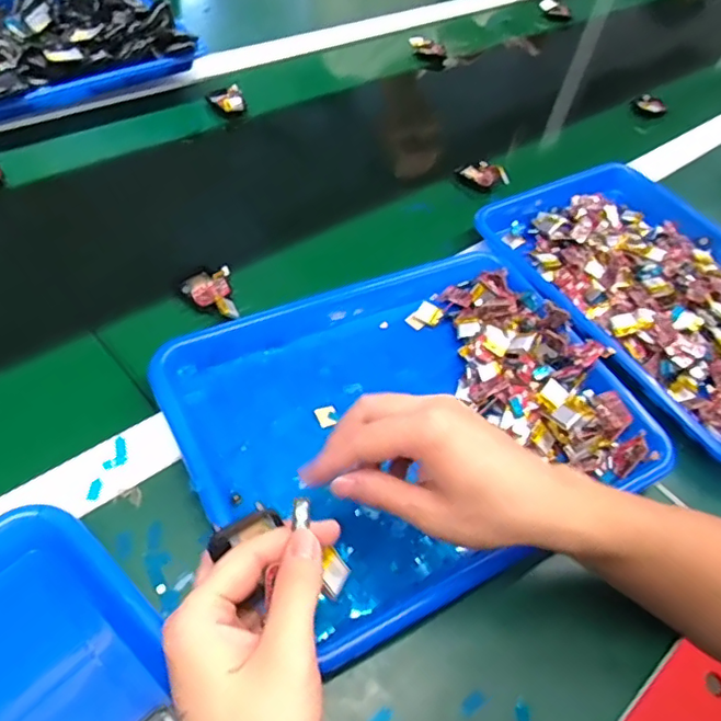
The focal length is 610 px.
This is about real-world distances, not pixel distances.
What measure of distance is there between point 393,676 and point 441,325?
276mm

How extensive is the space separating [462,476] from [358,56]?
1276mm

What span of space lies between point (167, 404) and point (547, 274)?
1.194 ft

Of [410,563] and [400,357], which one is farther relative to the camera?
[400,357]

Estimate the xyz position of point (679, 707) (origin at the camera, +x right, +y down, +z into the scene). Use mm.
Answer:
(317, 345, 605)

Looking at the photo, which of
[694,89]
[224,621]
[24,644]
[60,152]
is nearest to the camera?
[224,621]

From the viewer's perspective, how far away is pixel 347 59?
54.15 inches

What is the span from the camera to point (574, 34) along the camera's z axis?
1.254m

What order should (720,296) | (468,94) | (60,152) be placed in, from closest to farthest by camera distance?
(720,296)
(60,152)
(468,94)

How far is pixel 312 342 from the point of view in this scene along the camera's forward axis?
1.609 feet

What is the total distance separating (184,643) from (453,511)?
143mm

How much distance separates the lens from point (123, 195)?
2.162ft

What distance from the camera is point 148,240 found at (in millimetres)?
679

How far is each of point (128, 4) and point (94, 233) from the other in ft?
0.917

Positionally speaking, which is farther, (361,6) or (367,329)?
(361,6)

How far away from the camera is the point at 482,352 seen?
0.488m

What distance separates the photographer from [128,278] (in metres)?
0.662

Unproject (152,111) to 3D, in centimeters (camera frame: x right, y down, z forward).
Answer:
(-23.0, -27.6, 67.5)

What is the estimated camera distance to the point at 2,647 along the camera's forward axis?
338 millimetres

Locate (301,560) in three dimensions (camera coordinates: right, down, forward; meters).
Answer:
(-0.026, 0.089, 0.272)

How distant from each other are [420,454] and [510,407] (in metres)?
0.163

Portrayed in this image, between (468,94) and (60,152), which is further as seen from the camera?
(468,94)

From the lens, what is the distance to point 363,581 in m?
0.385
